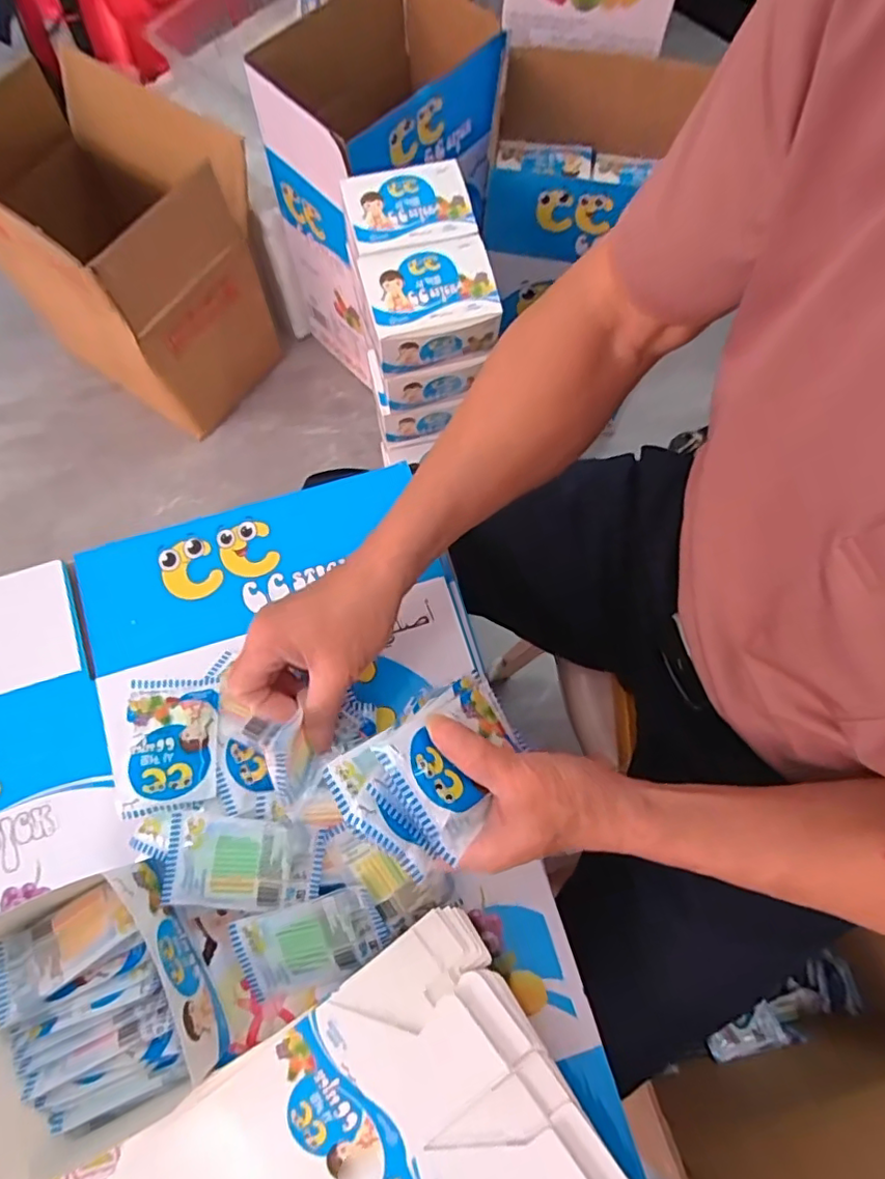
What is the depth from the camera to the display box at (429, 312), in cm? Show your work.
Opposite edges: (365, 317), (498, 291)
Real size across the line of sight: about 15.8 cm
Size in the image = sqrt((498 - 365)^2 + (317 - 291)^2) = 136 px
Focal length: about 590 px
Distance from the camera = focal length * real size / size in the image = 590 * 15.8 / 136 = 68.5 cm
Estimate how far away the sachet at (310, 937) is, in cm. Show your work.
Opposite edges: (239, 964), (386, 922)
Real size across the line of sight: about 10.8 cm
Size in the image = sqrt((386 - 239)^2 + (964 - 922)^2) = 153 px
Distance from the camera = focal length * real size / size in the image = 590 * 10.8 / 153 = 41.6 cm
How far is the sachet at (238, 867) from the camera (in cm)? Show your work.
Opposite edges: (163, 860), (313, 875)
Real size across the line of sight: about 10.4 cm
Size in the image = sqrt((313 - 163)^2 + (875 - 860)^2) = 151 px
Distance from the camera = focal length * real size / size in the image = 590 * 10.4 / 151 = 40.6 cm
